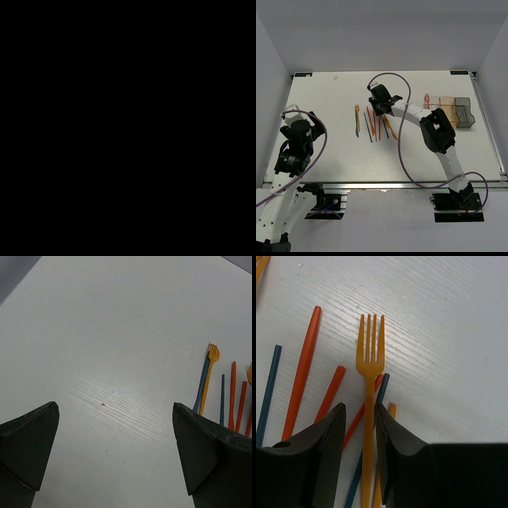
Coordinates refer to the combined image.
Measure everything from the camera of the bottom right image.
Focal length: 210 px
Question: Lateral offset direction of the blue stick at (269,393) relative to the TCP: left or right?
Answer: I'm going with left.

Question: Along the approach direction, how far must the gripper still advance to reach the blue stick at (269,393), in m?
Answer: 0.018 metres.

